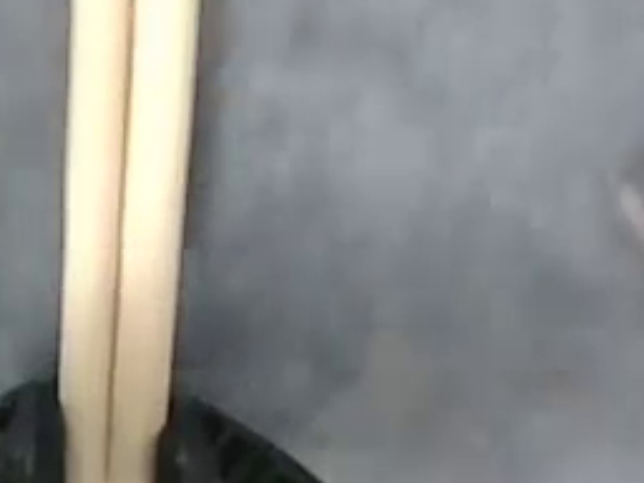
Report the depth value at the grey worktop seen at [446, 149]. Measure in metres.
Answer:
0.109
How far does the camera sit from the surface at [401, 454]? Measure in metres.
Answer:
0.123
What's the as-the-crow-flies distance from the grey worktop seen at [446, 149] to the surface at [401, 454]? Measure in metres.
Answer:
0.035
